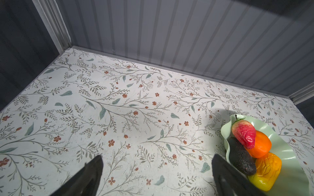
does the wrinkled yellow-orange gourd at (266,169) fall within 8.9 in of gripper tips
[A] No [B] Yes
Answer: [A]
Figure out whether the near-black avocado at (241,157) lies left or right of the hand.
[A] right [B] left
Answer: [A]
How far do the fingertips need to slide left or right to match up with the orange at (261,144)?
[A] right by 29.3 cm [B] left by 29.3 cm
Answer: [A]
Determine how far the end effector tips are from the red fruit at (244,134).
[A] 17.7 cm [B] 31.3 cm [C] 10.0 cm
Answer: [B]
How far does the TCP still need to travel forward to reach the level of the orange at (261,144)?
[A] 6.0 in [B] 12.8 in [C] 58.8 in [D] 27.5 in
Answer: [A]
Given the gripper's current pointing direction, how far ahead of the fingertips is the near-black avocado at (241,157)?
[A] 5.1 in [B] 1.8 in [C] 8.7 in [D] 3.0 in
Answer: [A]
